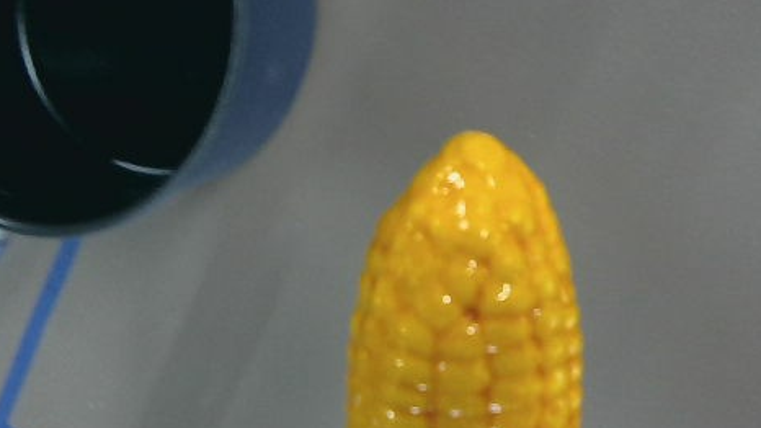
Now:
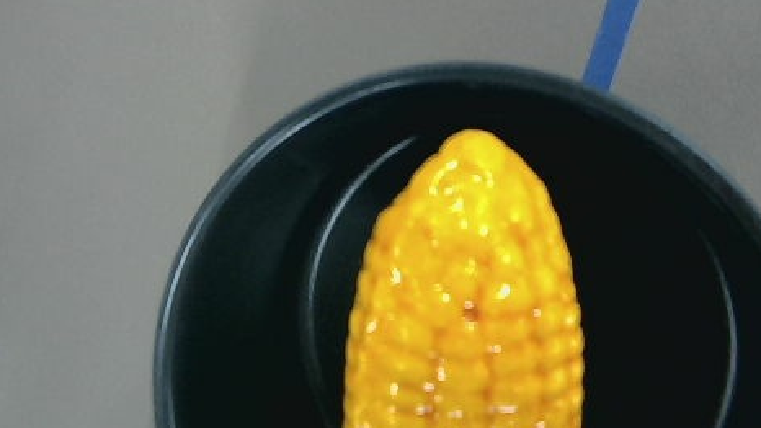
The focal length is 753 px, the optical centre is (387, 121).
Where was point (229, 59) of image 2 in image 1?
out of view
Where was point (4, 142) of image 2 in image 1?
out of view
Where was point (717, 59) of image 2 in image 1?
out of view
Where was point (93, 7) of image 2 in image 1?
out of view
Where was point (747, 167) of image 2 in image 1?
out of view
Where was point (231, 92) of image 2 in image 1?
out of view
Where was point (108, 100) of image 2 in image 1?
out of view
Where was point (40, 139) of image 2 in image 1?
out of view
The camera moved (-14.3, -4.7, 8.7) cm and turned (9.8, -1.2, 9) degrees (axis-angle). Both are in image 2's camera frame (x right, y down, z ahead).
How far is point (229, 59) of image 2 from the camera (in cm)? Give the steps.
In image 1: out of view, so can't triangulate
Estimated depth ≈ 30.2 cm
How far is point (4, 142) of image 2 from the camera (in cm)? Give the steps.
In image 1: out of view, so can't triangulate
Estimated depth ≈ 33.3 cm
